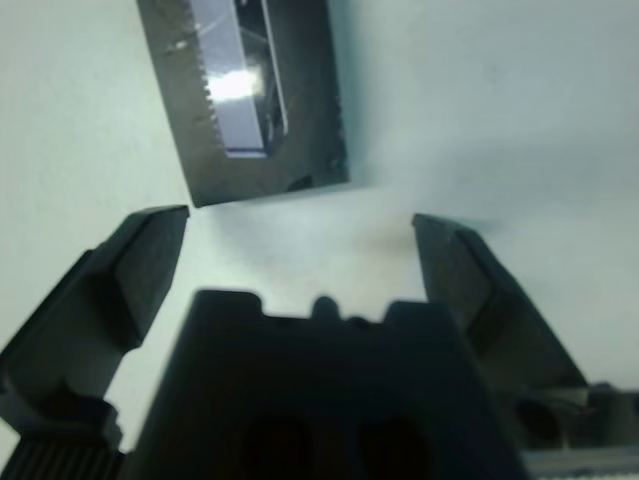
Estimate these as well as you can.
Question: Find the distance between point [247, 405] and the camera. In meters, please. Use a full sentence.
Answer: From the lens, point [247, 405] is about 0.042 m away.

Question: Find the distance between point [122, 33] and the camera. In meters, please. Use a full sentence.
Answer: From the lens, point [122, 33] is about 0.106 m away.

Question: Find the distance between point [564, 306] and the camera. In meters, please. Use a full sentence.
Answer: From the lens, point [564, 306] is about 0.121 m away.

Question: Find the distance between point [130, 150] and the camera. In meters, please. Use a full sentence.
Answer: From the lens, point [130, 150] is about 0.119 m away.

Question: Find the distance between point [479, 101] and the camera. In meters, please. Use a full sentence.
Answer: From the lens, point [479, 101] is about 0.101 m away.

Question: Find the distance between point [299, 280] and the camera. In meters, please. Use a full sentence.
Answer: From the lens, point [299, 280] is about 0.130 m away.

